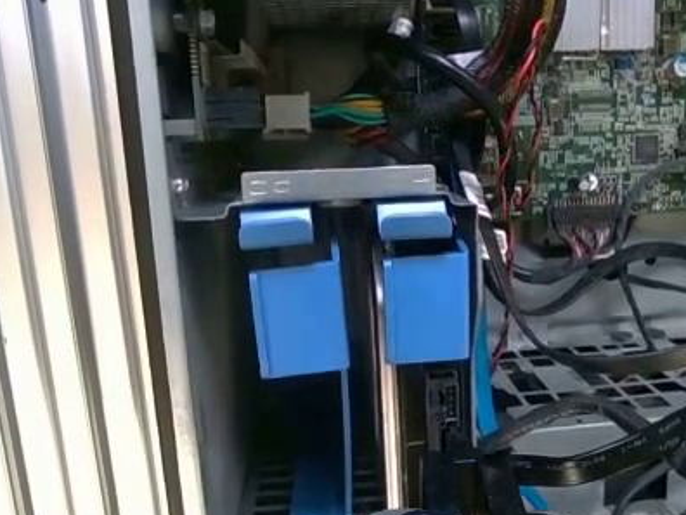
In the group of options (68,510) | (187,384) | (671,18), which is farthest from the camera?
(68,510)

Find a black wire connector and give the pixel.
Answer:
(458, 451)

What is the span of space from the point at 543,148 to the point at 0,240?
9.19 inches

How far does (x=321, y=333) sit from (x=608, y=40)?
0.652ft

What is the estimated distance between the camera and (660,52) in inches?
11.34

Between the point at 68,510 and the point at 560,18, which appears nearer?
the point at 560,18

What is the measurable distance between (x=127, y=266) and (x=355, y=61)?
0.13m

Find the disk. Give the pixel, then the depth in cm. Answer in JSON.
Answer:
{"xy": [423, 399], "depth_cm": 17.4}

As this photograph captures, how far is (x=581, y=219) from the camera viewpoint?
30.0 cm

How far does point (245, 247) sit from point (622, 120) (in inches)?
8.21

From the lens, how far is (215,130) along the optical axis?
0.17 meters

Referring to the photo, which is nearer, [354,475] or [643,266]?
[354,475]

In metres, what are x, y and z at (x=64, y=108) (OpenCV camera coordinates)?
(-0.113, -0.061, 0.293)

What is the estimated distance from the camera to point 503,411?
0.25 m

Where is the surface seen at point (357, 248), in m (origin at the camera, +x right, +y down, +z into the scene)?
(0.004, -0.002, 0.170)

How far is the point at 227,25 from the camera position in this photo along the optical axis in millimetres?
179

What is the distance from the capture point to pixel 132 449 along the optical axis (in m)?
0.32

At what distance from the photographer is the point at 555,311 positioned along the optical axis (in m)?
0.32

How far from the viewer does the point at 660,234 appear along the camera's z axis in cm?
31.4
